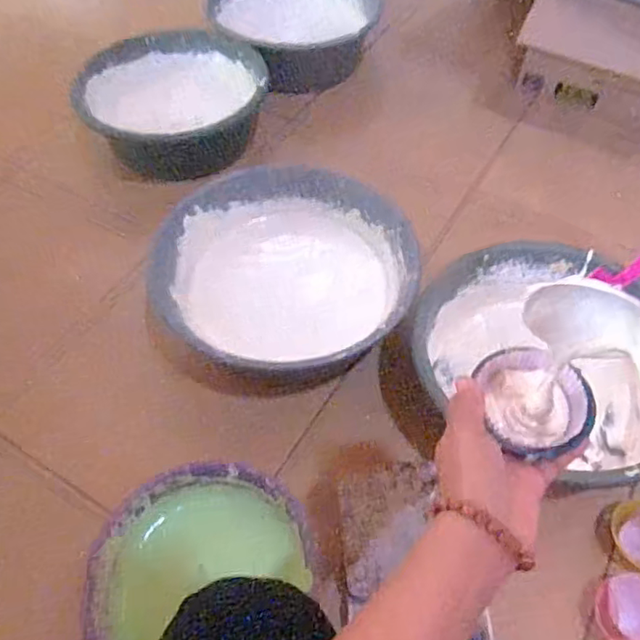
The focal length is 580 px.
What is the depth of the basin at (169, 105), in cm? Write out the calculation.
Edges: (69, 94), (266, 94)
Actual size ≈ 39.0 cm
Apparent size = 266 − 69 = 197 px
Distance = focal length × actual size / apparent size = 580 × 39.0 / 197 = 114.8 cm
